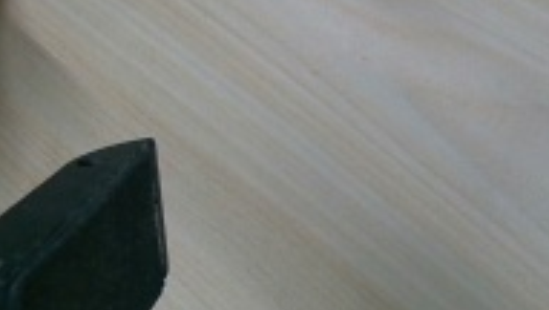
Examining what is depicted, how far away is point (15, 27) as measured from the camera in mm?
218

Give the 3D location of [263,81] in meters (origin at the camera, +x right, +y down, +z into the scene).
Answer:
(-0.003, -0.023, 0.196)

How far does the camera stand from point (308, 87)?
192 millimetres

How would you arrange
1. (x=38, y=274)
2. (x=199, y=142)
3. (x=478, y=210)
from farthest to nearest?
(x=199, y=142), (x=478, y=210), (x=38, y=274)

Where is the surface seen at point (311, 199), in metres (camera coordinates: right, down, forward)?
(0.011, 0.013, 0.181)

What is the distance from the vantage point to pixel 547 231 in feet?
0.545

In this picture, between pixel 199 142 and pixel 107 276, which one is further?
pixel 199 142

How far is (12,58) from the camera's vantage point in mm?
214

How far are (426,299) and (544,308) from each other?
32mm

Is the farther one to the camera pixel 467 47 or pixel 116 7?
pixel 116 7

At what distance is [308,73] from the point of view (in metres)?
0.194

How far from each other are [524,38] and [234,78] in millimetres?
92

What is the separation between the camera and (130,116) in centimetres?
20.0

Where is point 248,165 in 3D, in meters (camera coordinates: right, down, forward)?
(-0.007, 0.003, 0.188)

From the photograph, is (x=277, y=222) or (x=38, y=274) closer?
(x=38, y=274)

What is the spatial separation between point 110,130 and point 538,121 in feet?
0.424

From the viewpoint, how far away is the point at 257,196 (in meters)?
0.184

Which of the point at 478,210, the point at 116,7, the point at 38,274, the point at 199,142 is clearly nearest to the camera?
the point at 38,274

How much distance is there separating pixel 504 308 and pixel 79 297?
123 millimetres

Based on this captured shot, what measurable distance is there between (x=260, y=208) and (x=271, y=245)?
11mm

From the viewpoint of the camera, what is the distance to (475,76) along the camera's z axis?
18.4 cm

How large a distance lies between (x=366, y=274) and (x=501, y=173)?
0.159 feet

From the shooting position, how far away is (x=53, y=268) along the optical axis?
0.070 m
